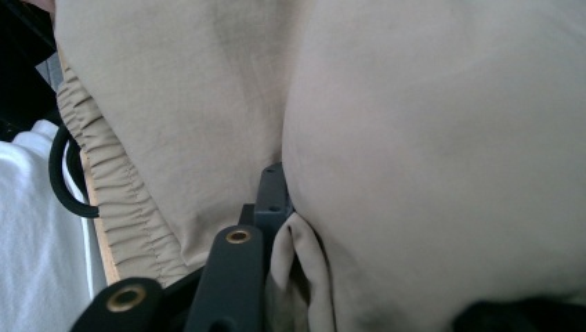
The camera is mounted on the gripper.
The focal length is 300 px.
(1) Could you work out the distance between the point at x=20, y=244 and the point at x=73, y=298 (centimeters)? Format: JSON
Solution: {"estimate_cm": 4.9}
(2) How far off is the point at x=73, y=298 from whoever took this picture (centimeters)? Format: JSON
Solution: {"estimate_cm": 19.1}
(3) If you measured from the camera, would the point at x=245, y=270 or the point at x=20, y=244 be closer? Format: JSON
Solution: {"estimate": "point at x=245, y=270"}
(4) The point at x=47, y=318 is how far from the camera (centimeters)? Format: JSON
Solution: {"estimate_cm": 17.9}
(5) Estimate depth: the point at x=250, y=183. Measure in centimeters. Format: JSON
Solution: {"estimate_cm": 12.5}
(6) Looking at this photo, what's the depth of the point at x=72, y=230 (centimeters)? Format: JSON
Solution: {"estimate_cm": 21.2}
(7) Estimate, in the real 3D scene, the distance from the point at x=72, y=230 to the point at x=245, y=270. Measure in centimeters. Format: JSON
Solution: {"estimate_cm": 21.0}
